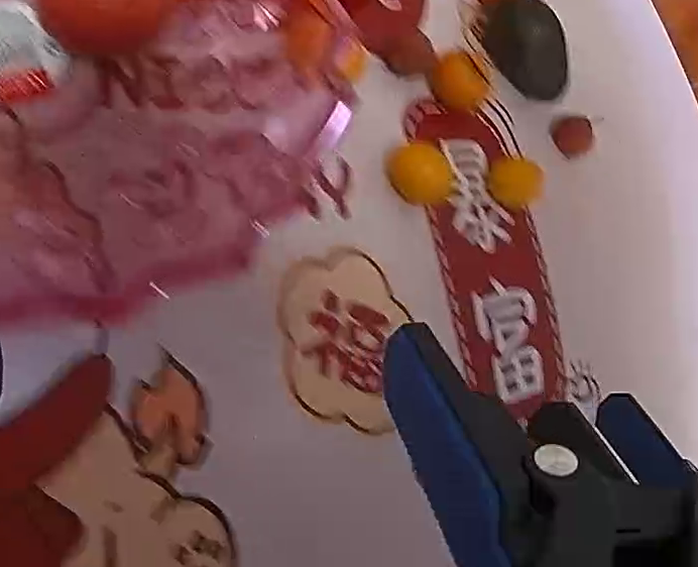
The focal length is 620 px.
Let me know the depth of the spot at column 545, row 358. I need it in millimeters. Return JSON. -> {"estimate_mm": 380}
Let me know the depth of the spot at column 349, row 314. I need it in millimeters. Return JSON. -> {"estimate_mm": 304}
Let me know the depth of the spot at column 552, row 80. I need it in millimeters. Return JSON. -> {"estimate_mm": 412}
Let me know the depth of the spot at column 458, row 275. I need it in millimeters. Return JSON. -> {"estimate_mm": 352}
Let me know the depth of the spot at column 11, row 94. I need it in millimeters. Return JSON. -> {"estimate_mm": 228}
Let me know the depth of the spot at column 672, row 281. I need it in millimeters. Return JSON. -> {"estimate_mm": 506}
